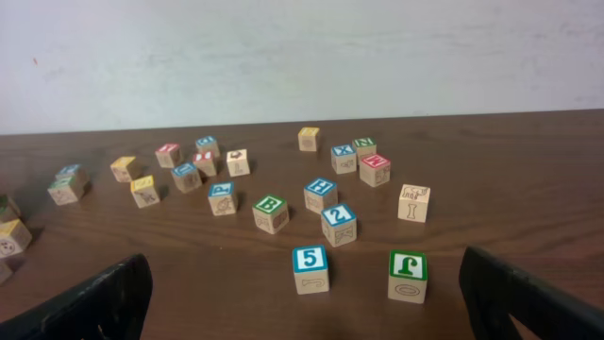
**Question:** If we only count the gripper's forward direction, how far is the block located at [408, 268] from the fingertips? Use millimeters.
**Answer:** 126

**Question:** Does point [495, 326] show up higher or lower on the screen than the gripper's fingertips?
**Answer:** lower

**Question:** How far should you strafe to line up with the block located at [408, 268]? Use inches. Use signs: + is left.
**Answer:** -3.6

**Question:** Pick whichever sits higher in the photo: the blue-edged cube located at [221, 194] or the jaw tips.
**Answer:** the blue-edged cube located at [221, 194]

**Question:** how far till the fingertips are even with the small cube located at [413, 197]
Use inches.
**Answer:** 8.6

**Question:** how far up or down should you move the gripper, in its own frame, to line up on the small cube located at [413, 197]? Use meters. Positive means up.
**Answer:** -0.096

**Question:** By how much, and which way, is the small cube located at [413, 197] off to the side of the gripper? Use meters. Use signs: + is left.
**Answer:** -0.123

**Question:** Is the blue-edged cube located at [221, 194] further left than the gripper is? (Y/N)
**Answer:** Y

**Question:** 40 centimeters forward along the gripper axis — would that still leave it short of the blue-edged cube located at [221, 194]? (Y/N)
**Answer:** N

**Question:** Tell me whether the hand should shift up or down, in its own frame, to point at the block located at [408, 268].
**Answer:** down

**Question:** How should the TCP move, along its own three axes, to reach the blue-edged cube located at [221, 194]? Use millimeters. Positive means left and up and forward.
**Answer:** 98, -116, 259

